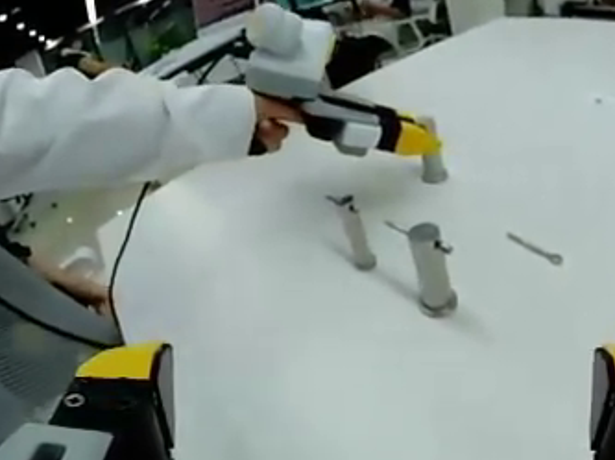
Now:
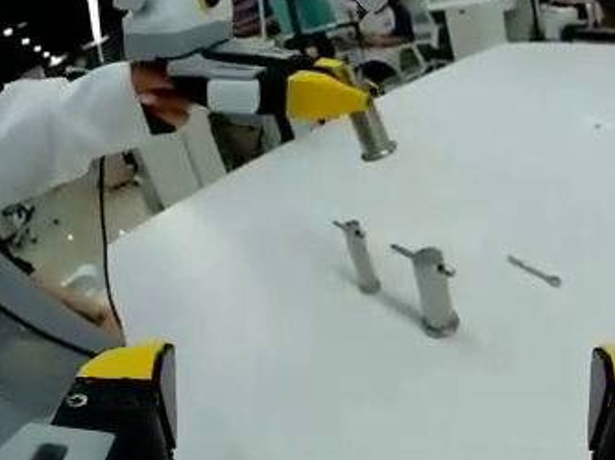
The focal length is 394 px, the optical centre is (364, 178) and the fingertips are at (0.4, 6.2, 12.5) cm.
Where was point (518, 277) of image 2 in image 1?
[517, 255]
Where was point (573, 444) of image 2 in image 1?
[575, 440]
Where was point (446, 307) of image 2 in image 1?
[443, 286]
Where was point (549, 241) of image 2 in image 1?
[549, 217]
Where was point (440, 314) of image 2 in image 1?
[438, 293]
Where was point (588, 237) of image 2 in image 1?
[589, 213]
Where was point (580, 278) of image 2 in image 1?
[582, 255]
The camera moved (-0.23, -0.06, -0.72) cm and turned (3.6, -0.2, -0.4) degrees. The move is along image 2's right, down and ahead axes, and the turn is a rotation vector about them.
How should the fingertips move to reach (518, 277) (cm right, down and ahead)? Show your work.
In image 1: (517, 255)
Lens distortion: too large to triangulate
Estimated depth ≈ 27.8 cm
Right of the camera ≈ 11.8 cm
Down from the camera ≈ 7.6 cm
From the fingertips = (right, down, depth) - fingertips = (11.8, 7.6, 27.8) - (0.4, 6.2, 12.5) = (11.4, 1.4, 15.3) cm
Would the fingertips close on that exact spot? no
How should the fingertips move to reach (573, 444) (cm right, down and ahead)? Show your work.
In image 1: (575, 440)
Lens distortion: too large to triangulate
Estimated depth ≈ 15.0 cm
Right of the camera ≈ 11.0 cm
Down from the camera ≈ 14.0 cm
From the fingertips = (right, down, depth) - fingertips = (11.0, 14.0, 15.0) - (0.4, 6.2, 12.5) = (10.6, 7.8, 2.5) cm
Would the fingertips close on that exact spot? no
